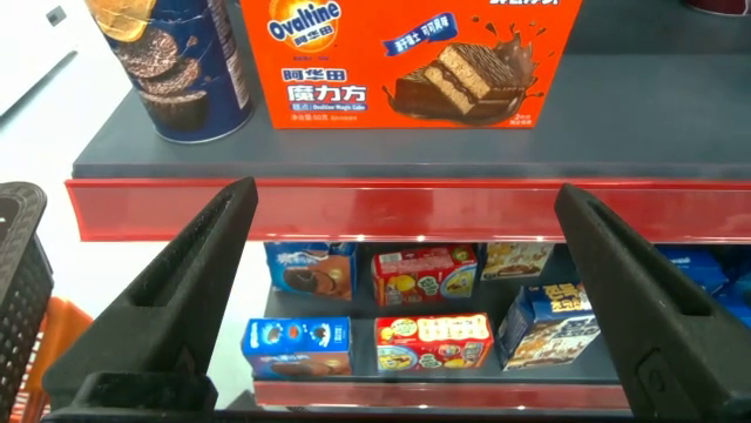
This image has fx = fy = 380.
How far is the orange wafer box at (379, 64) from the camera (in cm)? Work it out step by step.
Physical size: about 17.4 cm
Edge pixels: (256, 64), (557, 64)
Size in the image = 557 - 256 = 301 px
Distance = focal length * physical size / size in the image = 380 * 17.4 / 301 = 22.0 cm
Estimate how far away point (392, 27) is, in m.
0.204
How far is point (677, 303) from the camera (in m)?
0.083
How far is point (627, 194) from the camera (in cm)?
22.5
